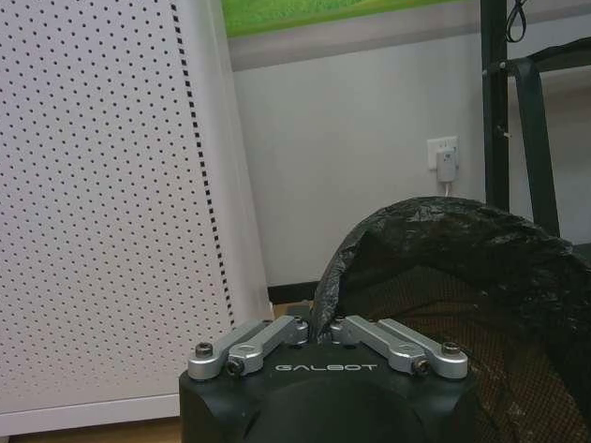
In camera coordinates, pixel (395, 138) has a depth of 101.5 centimeters.
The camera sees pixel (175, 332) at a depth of 57.7 centimeters.
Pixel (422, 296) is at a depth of 26.9 centimeters.
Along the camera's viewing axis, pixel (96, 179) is 52.9 centimeters out.
